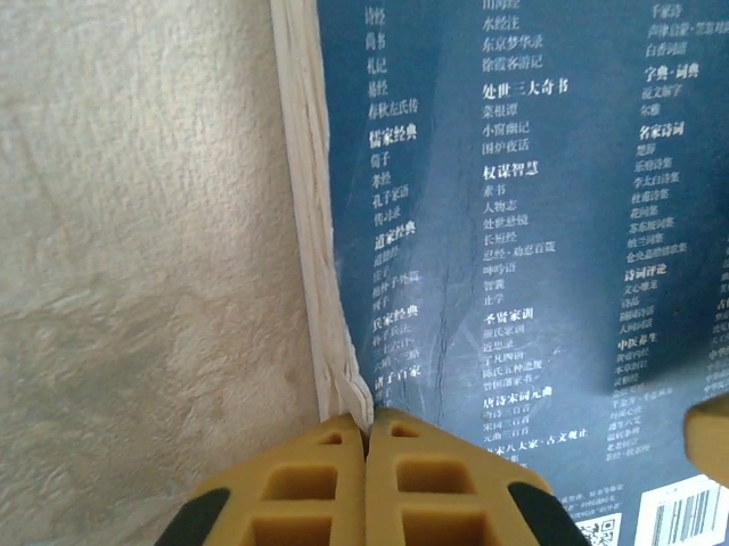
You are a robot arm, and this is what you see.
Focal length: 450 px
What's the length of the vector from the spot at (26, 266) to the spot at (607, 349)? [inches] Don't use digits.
Four inches.
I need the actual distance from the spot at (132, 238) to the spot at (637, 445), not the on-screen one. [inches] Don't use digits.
Five inches.
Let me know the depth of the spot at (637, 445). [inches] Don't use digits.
Five inches.
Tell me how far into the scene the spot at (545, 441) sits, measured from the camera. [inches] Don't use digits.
Four inches.
